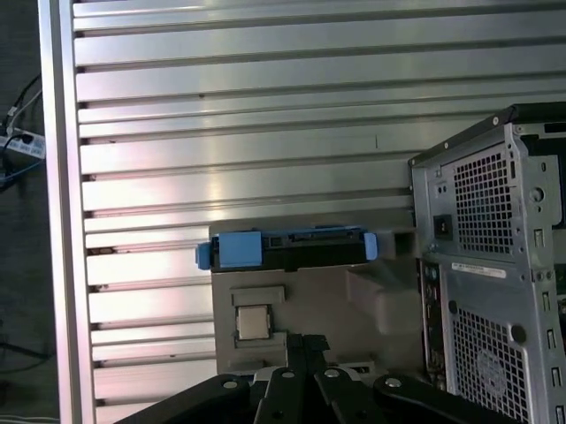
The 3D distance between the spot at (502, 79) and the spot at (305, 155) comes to 242mm.
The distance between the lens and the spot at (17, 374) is 1165mm.
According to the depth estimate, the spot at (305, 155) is 384mm from the camera.
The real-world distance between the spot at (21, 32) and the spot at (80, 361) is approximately 1378mm.
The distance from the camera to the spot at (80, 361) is 368mm.
